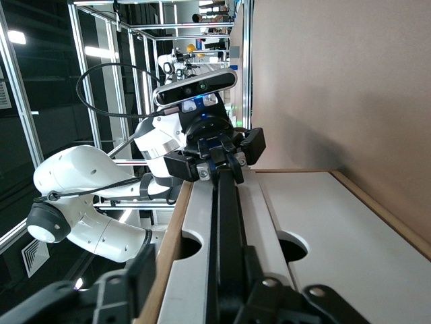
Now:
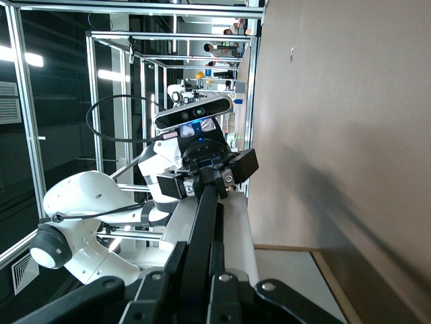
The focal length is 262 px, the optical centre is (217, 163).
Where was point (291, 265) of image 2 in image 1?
[309, 180]
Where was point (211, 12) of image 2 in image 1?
out of view
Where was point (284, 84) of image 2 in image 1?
[285, 18]
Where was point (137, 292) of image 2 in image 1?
on the gripper
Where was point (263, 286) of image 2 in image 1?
on the gripper
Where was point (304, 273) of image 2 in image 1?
[325, 184]
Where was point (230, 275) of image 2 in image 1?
on the gripper
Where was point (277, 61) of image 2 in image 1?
out of view
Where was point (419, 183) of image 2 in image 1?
out of view
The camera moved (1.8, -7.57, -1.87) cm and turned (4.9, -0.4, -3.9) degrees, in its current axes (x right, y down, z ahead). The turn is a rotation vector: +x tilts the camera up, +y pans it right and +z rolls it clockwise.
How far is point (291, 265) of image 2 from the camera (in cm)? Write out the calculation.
Match in image 1: (309, 180)
Lens distortion: small
Corrected for the turn = (309, 180) rotated by (-4.9, 0.4, 3.9) degrees = (310, 209)
Disparity in y = 209 - 265 = -56 px
Pixels from centre = 209 - 163 = 46 px
Depth = (focal length * move down - pixels from centre * move ahead) / disparity = (262 * (-7.57) - 46 * (-1.87)) / (-56) = (-1983.34 - (-86.02)) / (-56) = -1897.32 / (-56) = 33.9 cm
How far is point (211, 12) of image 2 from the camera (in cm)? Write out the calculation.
Match in image 1: out of view, so can't triangulate
Estimated depth: about 121.1 cm
